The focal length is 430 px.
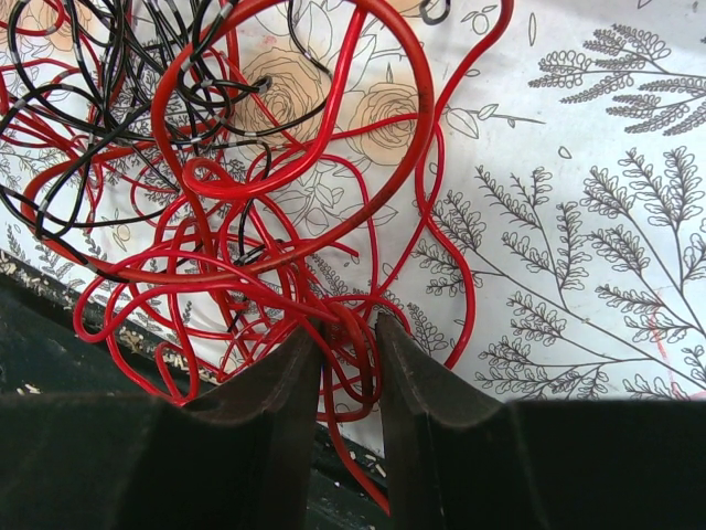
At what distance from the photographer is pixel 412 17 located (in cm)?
13.2

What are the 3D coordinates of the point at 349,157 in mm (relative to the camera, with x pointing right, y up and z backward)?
(-1, 38, -146)

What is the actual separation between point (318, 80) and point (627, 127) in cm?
9.5

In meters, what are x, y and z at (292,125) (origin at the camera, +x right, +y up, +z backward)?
(-0.021, 0.050, -0.150)

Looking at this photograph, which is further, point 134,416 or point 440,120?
point 440,120

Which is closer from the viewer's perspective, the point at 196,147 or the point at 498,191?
the point at 498,191

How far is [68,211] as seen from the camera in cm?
19.5

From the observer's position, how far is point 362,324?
0.485ft

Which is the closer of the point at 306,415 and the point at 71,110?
the point at 306,415

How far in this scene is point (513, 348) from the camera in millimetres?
140

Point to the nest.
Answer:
(222, 166)

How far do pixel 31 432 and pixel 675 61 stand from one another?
150 millimetres

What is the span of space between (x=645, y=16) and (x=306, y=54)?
0.322 feet

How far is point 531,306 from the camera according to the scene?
135mm

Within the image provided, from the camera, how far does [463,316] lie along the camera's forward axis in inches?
5.64

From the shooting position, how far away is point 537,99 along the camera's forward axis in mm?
124

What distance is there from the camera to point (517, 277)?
13.5 centimetres

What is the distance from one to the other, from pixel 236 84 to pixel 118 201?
0.263 feet
